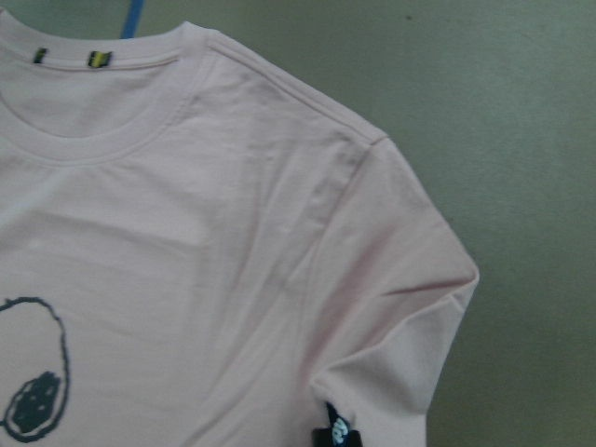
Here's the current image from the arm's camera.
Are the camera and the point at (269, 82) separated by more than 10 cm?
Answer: Yes
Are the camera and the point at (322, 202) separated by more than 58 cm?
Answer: No
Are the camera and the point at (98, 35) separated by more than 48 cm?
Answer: No
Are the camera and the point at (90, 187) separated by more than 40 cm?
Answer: No
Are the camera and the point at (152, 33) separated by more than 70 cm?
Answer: No
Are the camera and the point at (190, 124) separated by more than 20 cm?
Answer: Yes
